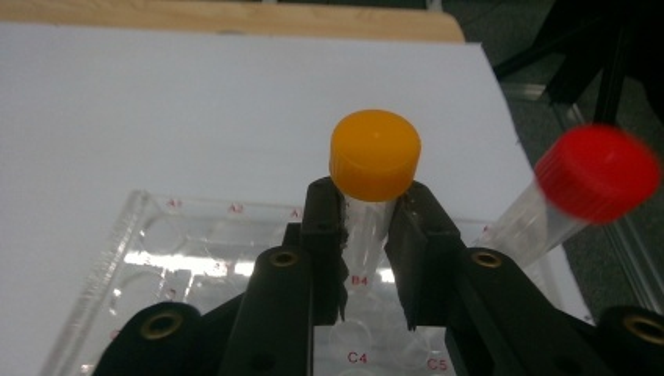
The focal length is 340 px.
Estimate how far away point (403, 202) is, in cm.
8.4
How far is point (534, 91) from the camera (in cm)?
121.8
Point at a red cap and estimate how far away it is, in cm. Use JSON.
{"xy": [599, 177], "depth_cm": 7.3}
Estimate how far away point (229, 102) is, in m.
0.266
